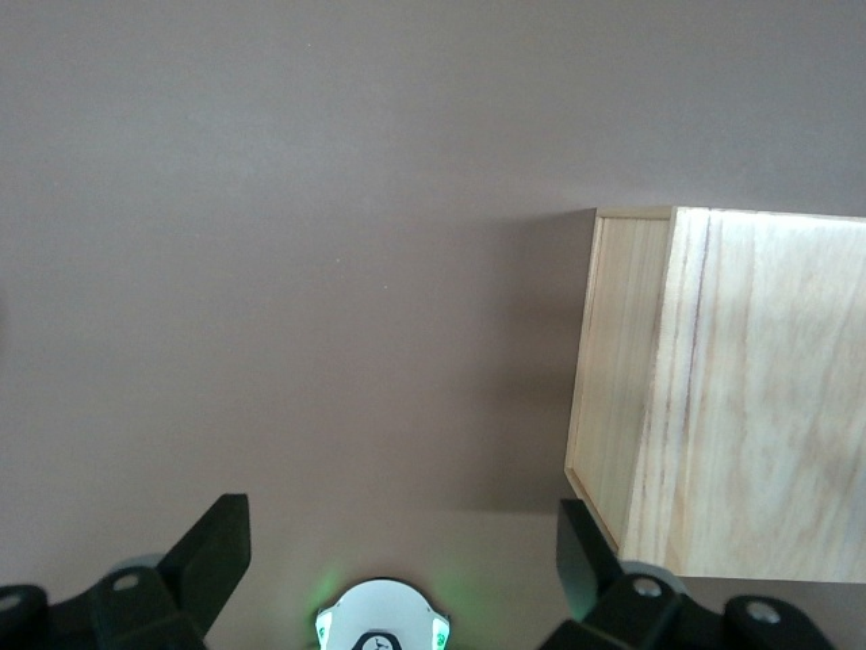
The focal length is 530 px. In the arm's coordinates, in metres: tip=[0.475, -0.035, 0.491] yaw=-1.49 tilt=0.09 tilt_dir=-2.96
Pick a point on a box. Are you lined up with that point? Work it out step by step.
Box: at (731, 408)
Spot straight below the gripper: (425, 310)
Gap right in the image ≈ 0.273 m
Gap up in the image ≈ -0.064 m
Image right, in the arm's axes = (cos(yaw), sin(yaw)) = (cos(-1.49), sin(-1.49)) = (0.081, -0.997)
Image up, in the arm's axes = (-sin(yaw), cos(yaw)) = (0.997, 0.081)
Move = gap right × image right + gap up × image up = 0.273 × (0.081, -0.997) + (-0.064) × (0.997, 0.081) = (-0.042, -0.277) m
Goal = tip + move = (0.475, -0.035) + (-0.042, -0.277) = (0.433, -0.312) m
Distance to move = √((-0.042)² + (-0.277)²) = 0.280 m
Lined up (within 0.02 m)? 0.280 ≥ 0.02, so no
